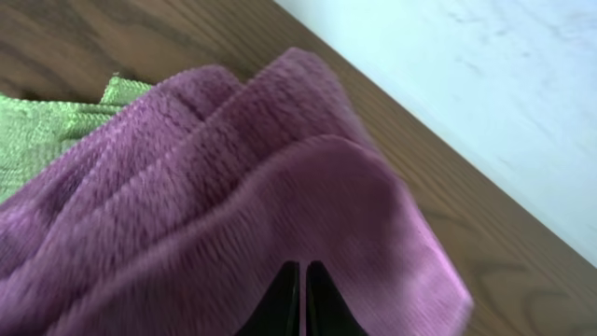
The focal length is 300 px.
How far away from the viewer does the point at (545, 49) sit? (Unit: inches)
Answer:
9 in.
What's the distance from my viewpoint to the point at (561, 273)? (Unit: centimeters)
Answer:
37 cm.
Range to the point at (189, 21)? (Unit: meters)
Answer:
0.20 m.
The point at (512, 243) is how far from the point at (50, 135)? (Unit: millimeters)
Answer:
415 mm.
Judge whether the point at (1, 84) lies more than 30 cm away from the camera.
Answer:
No.
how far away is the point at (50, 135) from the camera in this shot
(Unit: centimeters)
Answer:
14 cm.
